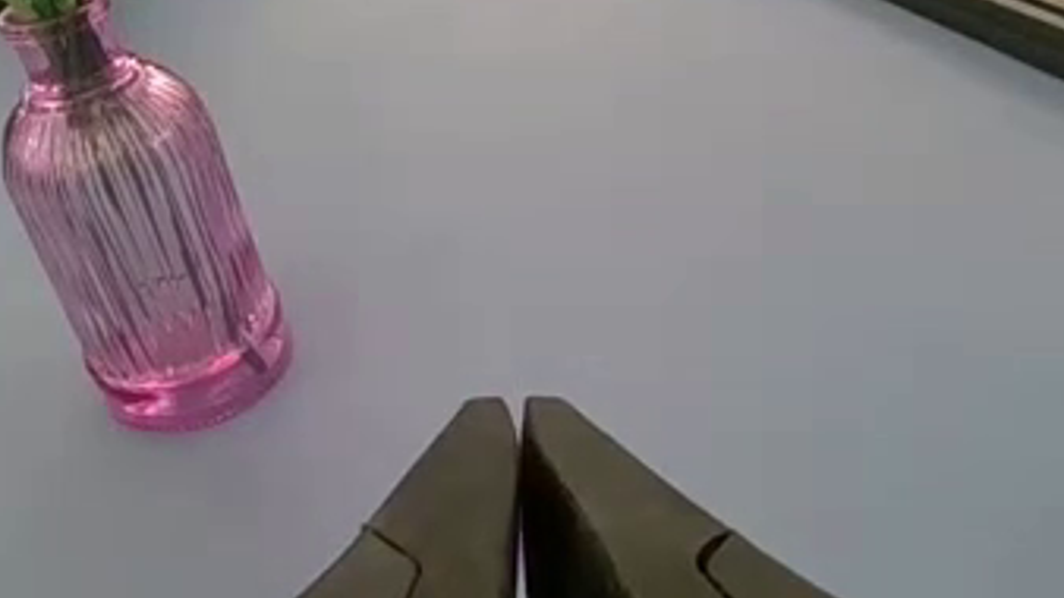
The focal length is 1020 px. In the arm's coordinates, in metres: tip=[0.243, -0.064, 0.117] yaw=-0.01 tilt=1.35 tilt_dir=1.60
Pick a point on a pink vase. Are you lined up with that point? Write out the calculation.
Pink vase: pixel (143, 250)
Going straight down, the gripper lands: below the image
Gap right in the image ≈ -0.102 m
Gap up in the image ≈ 0.160 m
Image right, in the arm's axes = (cos(yaw), sin(yaw)) = (cos(-0.01), sin(-0.01)) = (1.000, -0.010)
Image up, in the arm's axes = (-sin(yaw), cos(yaw)) = (0.010, 1.000)
Move = gap right × image right + gap up × image up = -0.102 × (1.000, -0.010) + 0.160 × (0.010, 1.000) = (-0.100, 0.161) m
Target = tip + move = (0.243, -0.064) + (-0.100, 0.161) = (0.143, 0.097) m
Distance to move = √((-0.100)² + 0.161²) = 0.190 m
Lined up (within 0.02 m)? 0.190 ≥ 0.02, so no
